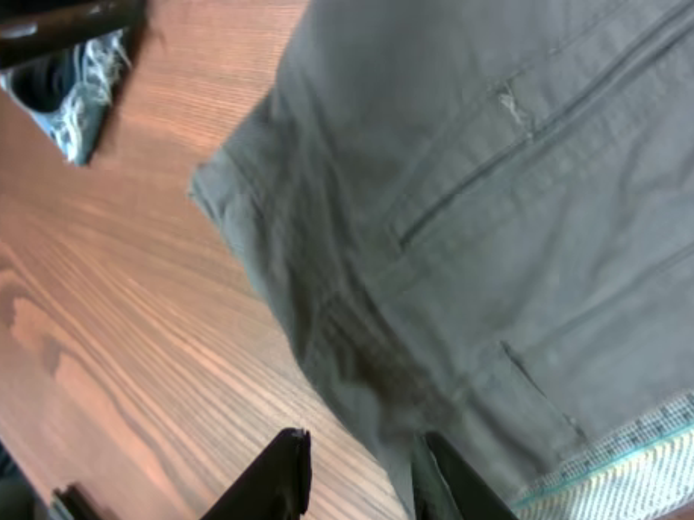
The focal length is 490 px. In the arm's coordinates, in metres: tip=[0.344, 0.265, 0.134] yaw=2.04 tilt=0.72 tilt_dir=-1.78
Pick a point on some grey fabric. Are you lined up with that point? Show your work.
Grey fabric: pixel (522, 194)
Where the gripper would land, going straight down: (549, 352)
Error right in the image ≈ -0.013 m
Error up in the image ≈ 0.069 m
Image right, in the arm's axes = (cos(yaw), sin(yaw)) = (cos(2.04), sin(2.04)) = (-0.452, 0.892)
Image up, in the arm's axes = (-sin(yaw), cos(yaw)) = (-0.892, -0.452)
Move = error right × image right + error up × image up = -0.013 × (-0.452, 0.892) + 0.069 × (-0.892, -0.452) = (-0.056, -0.043) m
Goal = tip + move = (0.344, 0.265) + (-0.056, -0.043) = (0.288, 0.222) m
Distance to move = √((-0.056)² + (-0.043)²) = 0.071 m
Lined up (within 0.02 m)? 0.071 ≥ 0.02, so no
